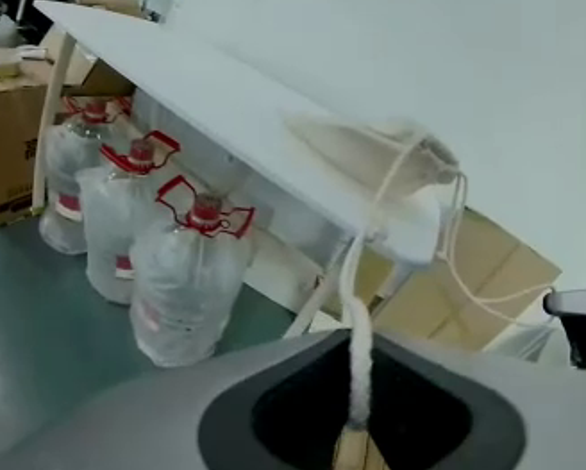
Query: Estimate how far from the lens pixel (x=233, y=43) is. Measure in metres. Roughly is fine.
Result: 0.92 metres.
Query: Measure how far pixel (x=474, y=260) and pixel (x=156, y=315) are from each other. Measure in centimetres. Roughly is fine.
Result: 109 centimetres.
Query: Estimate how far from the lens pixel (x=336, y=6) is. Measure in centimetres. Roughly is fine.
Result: 74 centimetres.
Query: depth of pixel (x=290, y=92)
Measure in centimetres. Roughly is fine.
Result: 79 centimetres.
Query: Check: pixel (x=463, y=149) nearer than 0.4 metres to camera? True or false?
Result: False.
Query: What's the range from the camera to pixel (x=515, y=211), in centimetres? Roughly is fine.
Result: 81 centimetres.
